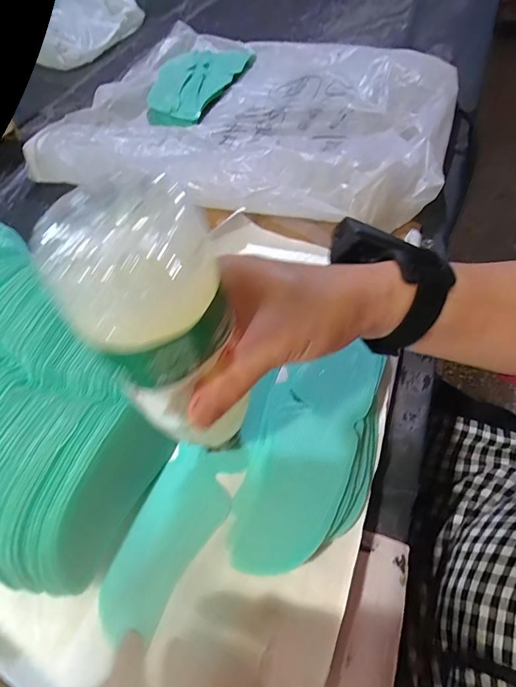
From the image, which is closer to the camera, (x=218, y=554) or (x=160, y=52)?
(x=218, y=554)

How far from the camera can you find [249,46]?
2.394 ft

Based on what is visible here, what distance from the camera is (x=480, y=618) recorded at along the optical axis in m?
0.304

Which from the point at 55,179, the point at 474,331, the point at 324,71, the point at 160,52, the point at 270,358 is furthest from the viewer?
the point at 160,52

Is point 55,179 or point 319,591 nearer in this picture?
point 319,591

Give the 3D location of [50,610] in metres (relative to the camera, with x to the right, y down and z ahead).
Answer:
(-0.142, 0.183, 0.272)

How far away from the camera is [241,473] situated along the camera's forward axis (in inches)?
12.22

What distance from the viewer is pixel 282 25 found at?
867 millimetres

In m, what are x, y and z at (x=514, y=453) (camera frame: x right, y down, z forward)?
(0.280, 0.121, 0.435)

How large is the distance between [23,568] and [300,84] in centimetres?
70.9

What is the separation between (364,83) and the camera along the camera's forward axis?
59.2cm

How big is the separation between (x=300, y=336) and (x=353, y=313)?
0.034 meters

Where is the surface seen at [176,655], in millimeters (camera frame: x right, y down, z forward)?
(-40, 153, 195)

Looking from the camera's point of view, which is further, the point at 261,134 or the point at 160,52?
the point at 160,52

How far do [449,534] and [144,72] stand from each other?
31.03 inches

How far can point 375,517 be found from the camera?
307 mm

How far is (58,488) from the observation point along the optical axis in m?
0.266

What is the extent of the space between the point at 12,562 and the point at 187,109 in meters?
0.596

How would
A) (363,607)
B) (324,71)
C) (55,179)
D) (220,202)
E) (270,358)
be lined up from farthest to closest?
1. (324,71)
2. (55,179)
3. (220,202)
4. (363,607)
5. (270,358)

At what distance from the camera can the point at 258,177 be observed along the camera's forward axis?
0.448 meters

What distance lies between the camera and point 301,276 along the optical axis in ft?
0.734

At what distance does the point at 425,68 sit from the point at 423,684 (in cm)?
72.6

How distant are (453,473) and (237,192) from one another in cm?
39.2
